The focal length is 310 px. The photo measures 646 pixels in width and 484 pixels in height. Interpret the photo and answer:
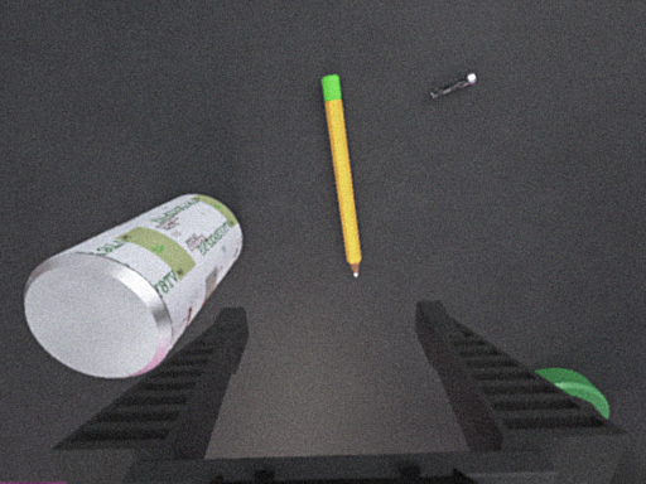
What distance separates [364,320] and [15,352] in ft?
1.101

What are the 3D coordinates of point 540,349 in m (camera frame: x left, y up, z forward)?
(-0.193, -0.096, 0.279)

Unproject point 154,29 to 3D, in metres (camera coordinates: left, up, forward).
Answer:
(0.109, 0.137, 0.202)

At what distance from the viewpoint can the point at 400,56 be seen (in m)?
0.202

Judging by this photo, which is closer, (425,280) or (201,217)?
(201,217)

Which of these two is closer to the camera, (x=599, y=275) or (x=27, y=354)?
(x=599, y=275)

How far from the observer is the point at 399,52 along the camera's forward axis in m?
0.202

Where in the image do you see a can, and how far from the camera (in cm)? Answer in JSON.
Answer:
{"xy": [131, 286], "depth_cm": 13.0}

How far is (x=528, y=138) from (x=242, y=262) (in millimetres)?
230

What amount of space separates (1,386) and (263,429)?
26.9 cm

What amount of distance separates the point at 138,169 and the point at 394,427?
33.3 cm

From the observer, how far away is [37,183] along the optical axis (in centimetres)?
24.2

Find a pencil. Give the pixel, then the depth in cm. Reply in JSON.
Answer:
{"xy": [342, 169], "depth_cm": 21.9}

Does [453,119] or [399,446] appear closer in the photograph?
[453,119]

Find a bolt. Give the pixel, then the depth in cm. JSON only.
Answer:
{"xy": [454, 85], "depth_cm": 20.2}

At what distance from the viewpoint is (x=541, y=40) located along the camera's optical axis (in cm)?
19.6

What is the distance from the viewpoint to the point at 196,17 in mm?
199

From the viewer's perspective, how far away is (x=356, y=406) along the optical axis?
31.1cm

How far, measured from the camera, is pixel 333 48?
20.2 cm

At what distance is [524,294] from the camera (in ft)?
0.852
